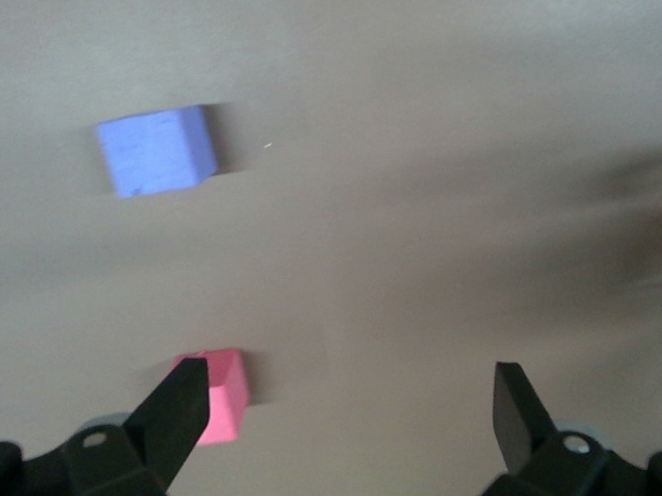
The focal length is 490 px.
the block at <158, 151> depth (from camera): 363 millimeters
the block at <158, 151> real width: 58 millimeters
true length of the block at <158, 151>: 84 millimeters
